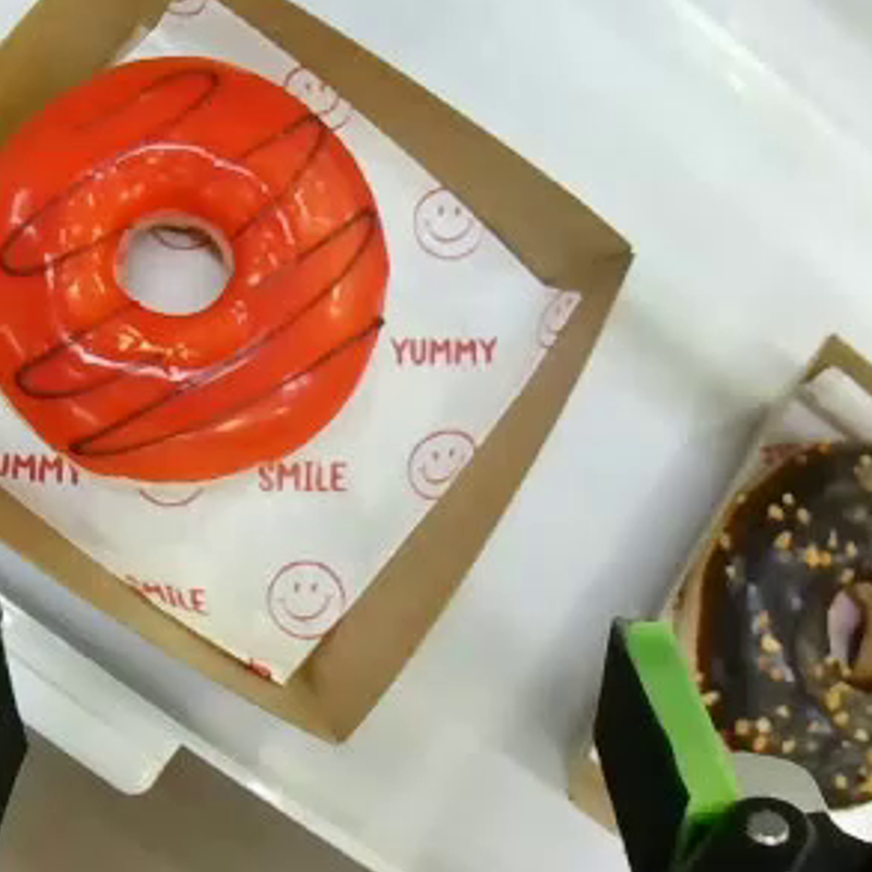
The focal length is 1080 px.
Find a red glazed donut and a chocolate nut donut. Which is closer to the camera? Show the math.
Red glazed donut: at (153, 397), depth ≈ 21.3 cm
Chocolate nut donut: at (849, 608), depth ≈ 23.5 cm
Comparison: 21.3 < 23.5
Answer: red glazed donut
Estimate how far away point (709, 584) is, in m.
0.23
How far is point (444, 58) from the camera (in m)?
0.27
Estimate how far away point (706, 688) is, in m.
0.23
